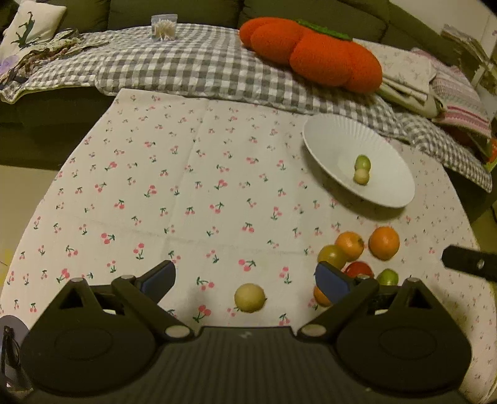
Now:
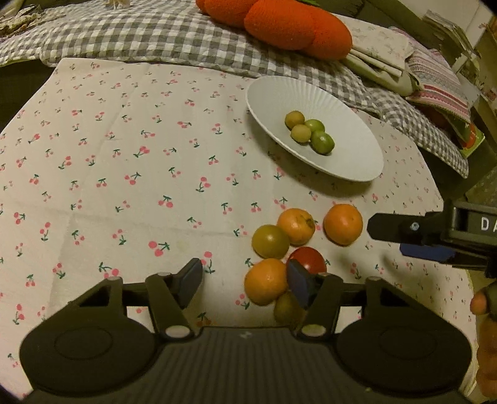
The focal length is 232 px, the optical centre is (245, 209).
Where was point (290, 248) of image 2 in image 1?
[346, 262]
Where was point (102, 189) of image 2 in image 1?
[191, 216]
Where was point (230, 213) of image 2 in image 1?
[299, 236]
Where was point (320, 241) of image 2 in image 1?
[367, 256]
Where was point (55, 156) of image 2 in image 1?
[138, 185]
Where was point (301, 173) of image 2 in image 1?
[349, 202]
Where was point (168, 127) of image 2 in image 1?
[239, 163]
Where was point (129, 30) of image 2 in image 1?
[185, 65]
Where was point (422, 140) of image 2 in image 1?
[448, 160]
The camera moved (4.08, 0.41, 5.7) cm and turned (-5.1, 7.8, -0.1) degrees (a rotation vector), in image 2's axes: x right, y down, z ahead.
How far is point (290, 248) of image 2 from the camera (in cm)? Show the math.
Match in image 1: (346, 262)
Lens distortion: too large to triangulate
Depth ~ 21.5 cm
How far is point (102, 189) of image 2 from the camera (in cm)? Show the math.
Match in image 1: (191, 216)
Lens distortion: too large to triangulate
Depth ~ 19.1 cm
